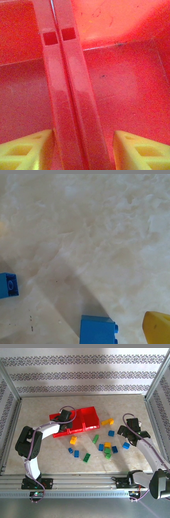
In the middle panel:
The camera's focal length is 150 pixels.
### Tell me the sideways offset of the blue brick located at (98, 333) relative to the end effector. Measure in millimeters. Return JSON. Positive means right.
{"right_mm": 35}

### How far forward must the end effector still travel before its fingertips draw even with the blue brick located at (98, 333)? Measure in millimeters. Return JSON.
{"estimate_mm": 50}

